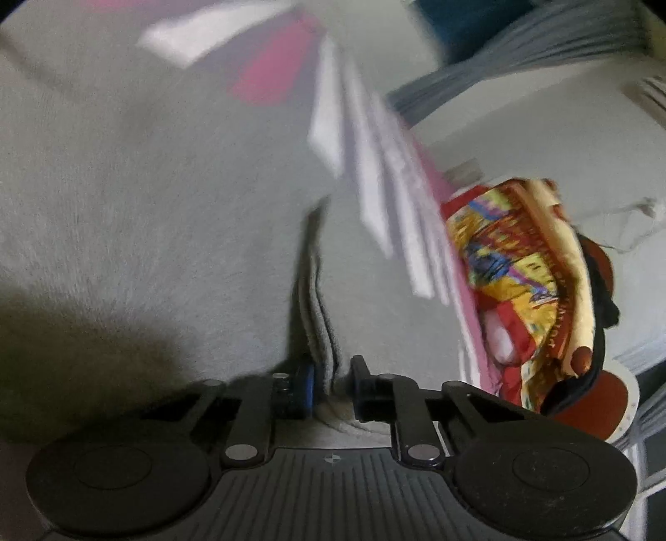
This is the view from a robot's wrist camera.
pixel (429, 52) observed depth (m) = 1.493
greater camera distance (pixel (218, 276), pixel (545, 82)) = pixel (545, 82)
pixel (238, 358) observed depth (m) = 0.128
